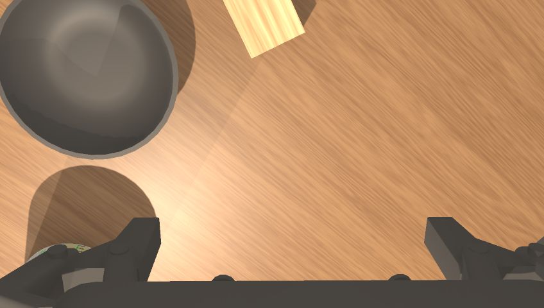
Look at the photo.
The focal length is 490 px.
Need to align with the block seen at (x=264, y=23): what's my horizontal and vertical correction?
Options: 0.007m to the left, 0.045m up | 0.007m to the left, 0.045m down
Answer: 0.007m to the left, 0.045m up
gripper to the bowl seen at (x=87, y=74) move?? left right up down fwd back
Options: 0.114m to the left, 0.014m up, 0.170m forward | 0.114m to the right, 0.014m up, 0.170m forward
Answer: 0.114m to the left, 0.014m up, 0.170m forward
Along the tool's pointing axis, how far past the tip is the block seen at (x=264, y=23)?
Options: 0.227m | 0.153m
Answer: 0.153m
